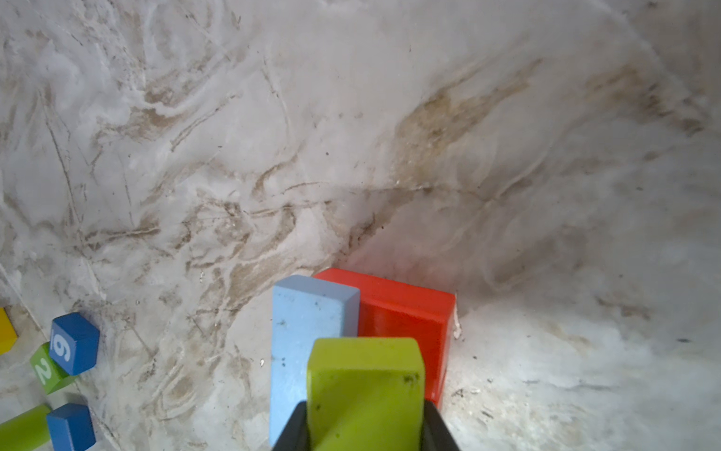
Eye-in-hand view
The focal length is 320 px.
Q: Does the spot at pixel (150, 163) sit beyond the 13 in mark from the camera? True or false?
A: false
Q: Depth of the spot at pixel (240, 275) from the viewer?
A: about 7 in
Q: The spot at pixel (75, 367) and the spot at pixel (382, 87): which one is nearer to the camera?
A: the spot at pixel (382, 87)
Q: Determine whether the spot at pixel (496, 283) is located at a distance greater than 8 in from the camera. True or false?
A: false
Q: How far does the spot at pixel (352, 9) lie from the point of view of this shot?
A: about 5 in
